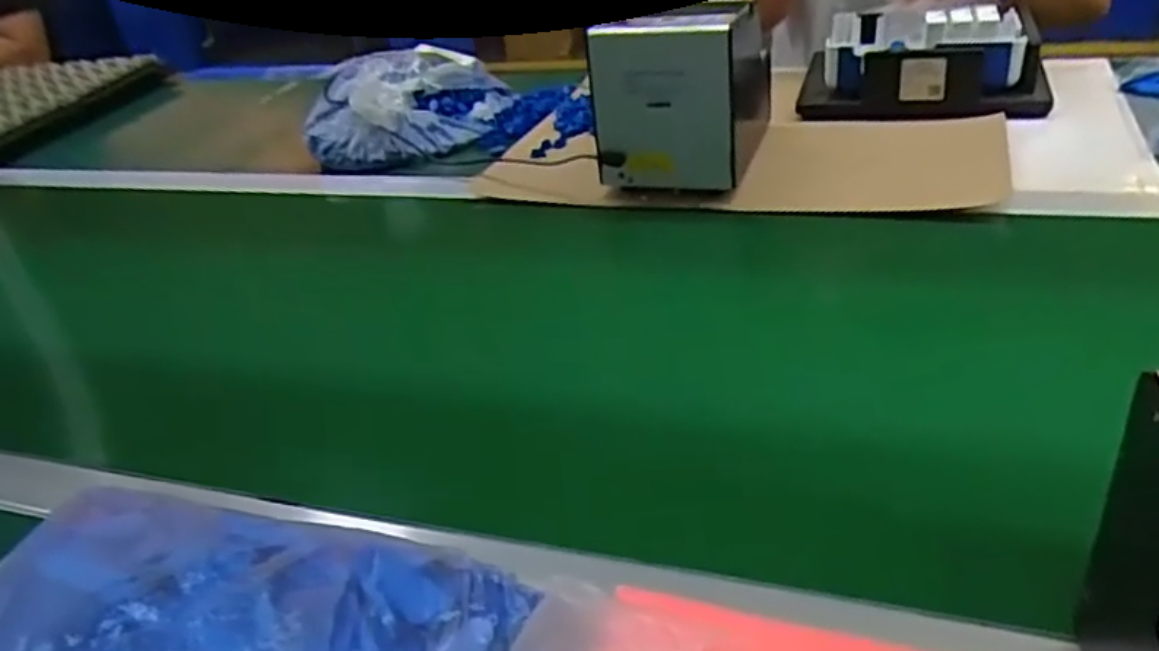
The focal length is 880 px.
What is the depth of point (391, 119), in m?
0.95
